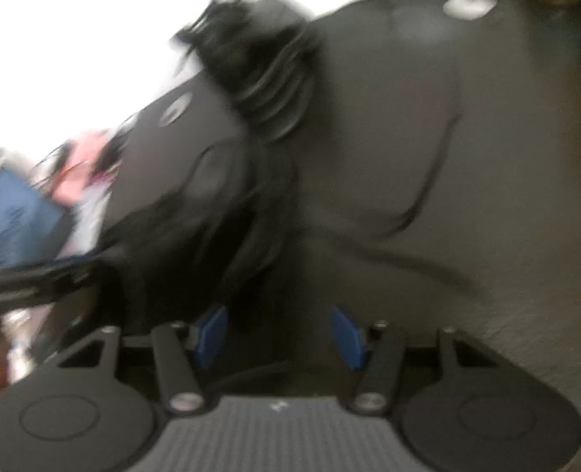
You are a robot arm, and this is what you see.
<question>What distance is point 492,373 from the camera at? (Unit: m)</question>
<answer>I'd say 0.057 meters.</answer>
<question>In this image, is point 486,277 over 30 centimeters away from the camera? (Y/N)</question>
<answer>N</answer>
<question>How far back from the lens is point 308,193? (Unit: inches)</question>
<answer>10.5 inches.</answer>
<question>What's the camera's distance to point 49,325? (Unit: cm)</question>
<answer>It's about 47.7 centimeters away.</answer>
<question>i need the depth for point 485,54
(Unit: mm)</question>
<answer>The camera is 223 millimeters from point 485,54.</answer>
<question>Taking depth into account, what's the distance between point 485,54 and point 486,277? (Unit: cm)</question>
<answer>Just about 22.0 centimeters.</answer>
